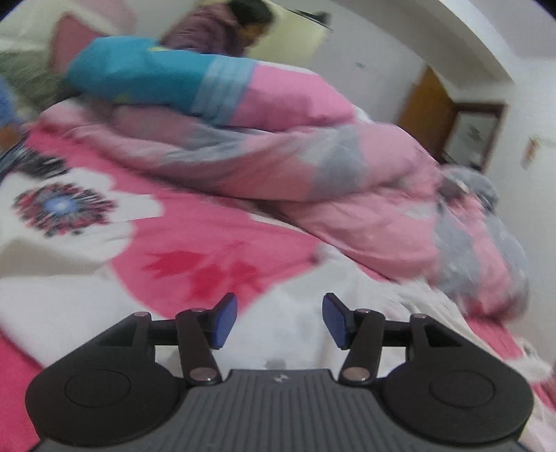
Input: Where along the depth axis is the spot at pixel (368, 29), counting from the camera (millimeters)? Digits only.
Output: 1843
Input: Quick one: depth of the spot at pixel (485, 153) (millimeters)? Digits only.
Output: 1641
Input: Is the spot at pixel (476, 382) nearer than 23 mm to the camera or not?
Output: nope
Input: i need the depth for the spot at pixel (243, 148)
Report lengths in millimeters. Digits only.
Output: 399
Input: What's the depth of the spot at pixel (461, 105) in this frame (millimeters)? Digits only.
Output: 2051
